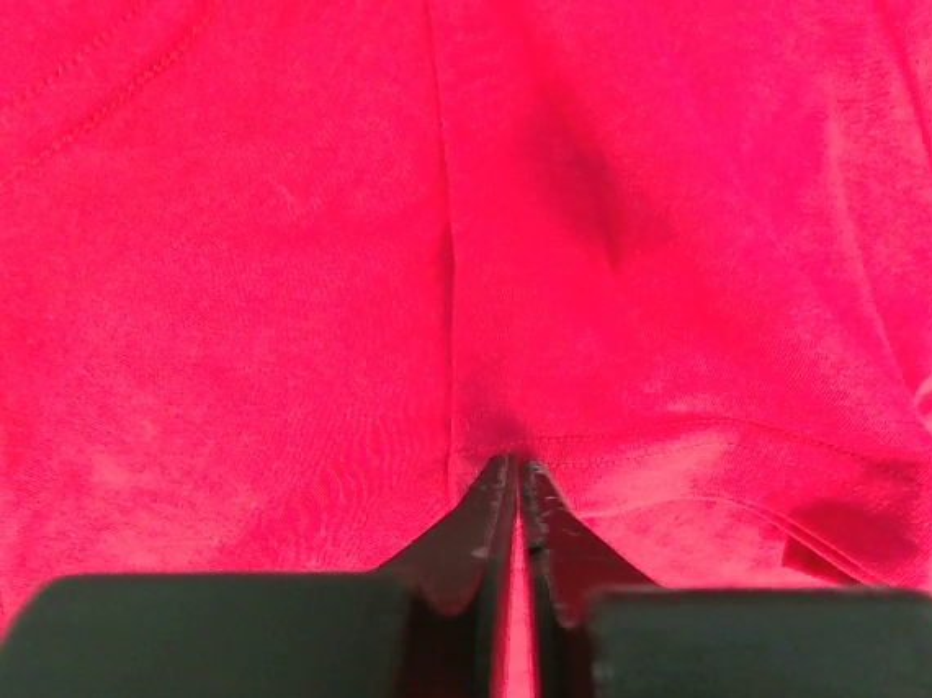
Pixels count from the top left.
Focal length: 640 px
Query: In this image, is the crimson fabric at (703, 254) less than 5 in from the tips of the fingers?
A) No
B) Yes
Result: B
